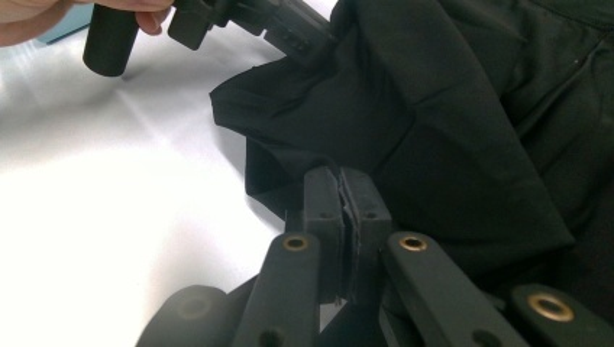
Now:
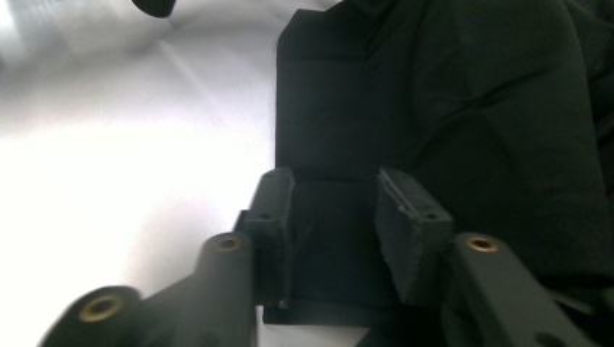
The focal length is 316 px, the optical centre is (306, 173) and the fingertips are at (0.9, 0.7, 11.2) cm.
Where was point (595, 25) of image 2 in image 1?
[514, 39]
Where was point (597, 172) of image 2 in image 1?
[529, 161]
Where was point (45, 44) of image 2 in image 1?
[14, 97]
